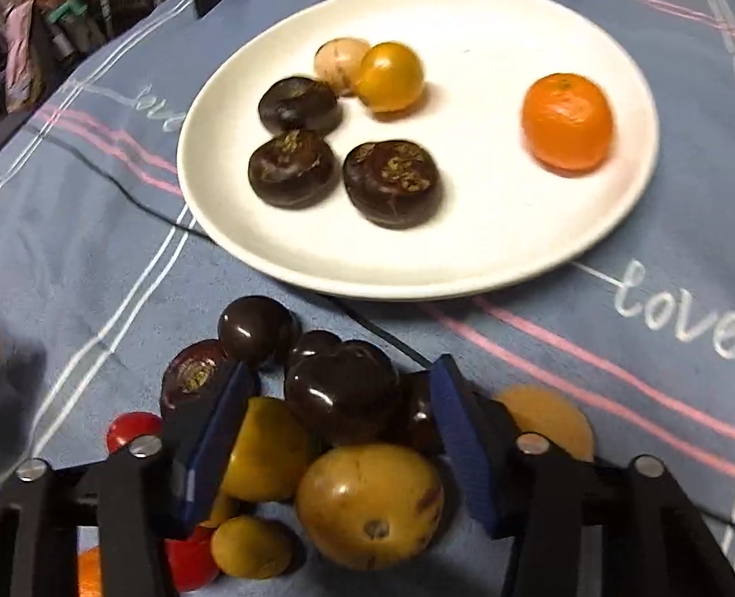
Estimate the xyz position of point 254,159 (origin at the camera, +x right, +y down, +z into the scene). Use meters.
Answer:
(-0.054, -0.066, 0.187)

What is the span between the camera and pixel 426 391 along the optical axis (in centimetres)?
12.9

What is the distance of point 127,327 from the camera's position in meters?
0.196

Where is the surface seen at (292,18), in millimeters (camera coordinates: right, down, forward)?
(-52, -201, 246)

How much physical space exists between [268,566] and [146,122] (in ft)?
1.007

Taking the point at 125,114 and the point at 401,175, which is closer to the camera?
the point at 401,175

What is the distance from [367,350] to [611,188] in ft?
0.397

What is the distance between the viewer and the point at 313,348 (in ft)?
0.462

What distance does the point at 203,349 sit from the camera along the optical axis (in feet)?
0.531

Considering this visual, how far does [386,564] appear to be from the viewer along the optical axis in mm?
111

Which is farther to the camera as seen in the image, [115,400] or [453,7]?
[453,7]

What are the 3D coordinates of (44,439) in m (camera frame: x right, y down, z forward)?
(-0.175, 0.084, 0.168)

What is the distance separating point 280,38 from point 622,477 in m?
0.305

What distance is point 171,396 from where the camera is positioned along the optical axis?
0.151m

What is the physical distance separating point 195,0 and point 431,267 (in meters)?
0.458

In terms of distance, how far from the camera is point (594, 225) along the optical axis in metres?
0.130

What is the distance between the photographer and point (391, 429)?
0.126 meters

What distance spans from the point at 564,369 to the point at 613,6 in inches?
11.65

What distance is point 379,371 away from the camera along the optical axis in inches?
4.88

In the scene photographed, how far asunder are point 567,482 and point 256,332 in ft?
0.392

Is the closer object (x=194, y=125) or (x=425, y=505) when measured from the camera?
(x=425, y=505)

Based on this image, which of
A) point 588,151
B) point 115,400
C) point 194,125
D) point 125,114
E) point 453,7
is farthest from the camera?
point 125,114

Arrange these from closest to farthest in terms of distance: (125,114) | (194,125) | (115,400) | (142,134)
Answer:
(115,400), (194,125), (142,134), (125,114)
